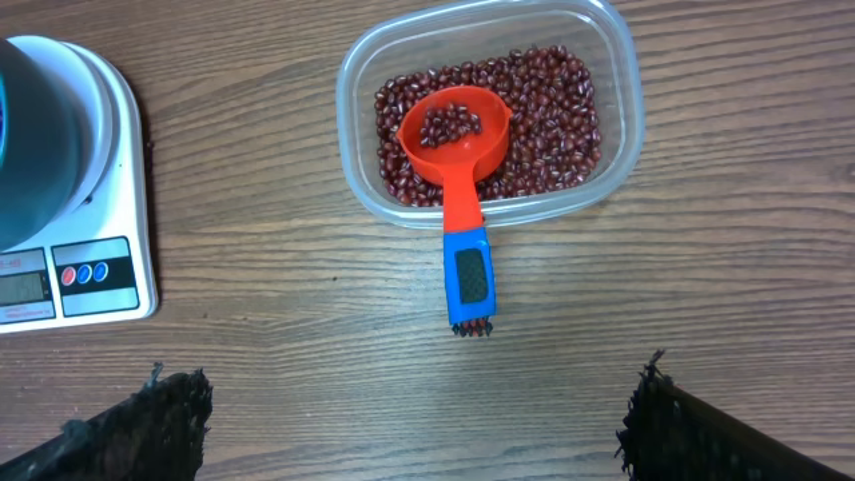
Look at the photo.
Question: Quick one: lateral offset from the jaws to the scoop? Report lengths in mm.
Answer: right by 26

Question: Quick one: lateral offset from the jaws to the scale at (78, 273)? Report lengths in mm.
Answer: left by 264

Question: Approach-axis distance from fingertips to the scale, please. Report lengths in mm. Just the number.
Answer: 212

